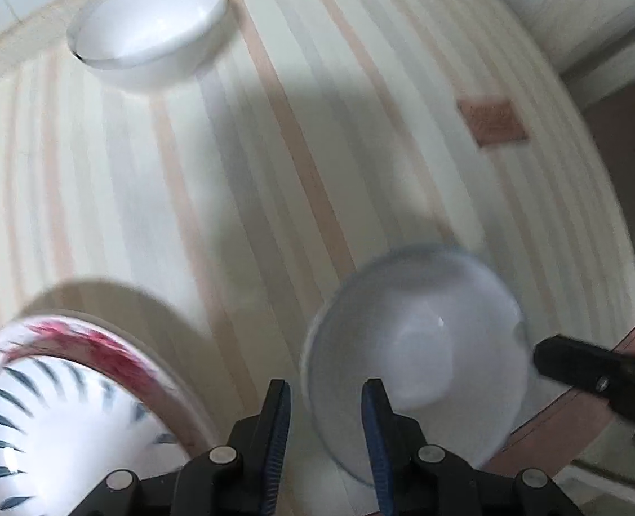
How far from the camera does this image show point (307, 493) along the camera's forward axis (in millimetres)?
191

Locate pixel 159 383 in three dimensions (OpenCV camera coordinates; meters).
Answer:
(-0.088, 0.067, 0.166)

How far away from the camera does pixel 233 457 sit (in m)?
0.070

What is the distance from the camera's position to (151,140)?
0.216 metres

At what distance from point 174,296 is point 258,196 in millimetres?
83

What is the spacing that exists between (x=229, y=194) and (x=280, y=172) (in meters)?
0.037

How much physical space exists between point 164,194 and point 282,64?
5.37 inches

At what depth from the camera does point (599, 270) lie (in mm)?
267

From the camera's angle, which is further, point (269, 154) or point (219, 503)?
point (269, 154)

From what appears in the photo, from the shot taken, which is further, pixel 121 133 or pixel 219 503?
pixel 121 133

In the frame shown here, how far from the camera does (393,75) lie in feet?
0.846

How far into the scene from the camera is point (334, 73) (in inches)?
9.78

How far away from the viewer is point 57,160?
20.2cm

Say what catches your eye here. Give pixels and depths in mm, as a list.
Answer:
- plain white bowl [151,40]: 230 mm
- worktop [321,152]: 234 mm
- patterned plate [62,422]: 158 mm
- small brown label [492,122]: 269 mm

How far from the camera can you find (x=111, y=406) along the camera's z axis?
0.162 m

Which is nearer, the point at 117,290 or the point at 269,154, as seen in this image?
the point at 117,290

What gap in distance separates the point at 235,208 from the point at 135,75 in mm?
117

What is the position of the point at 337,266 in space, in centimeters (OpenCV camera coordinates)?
(1.3, 0.6, 22.1)
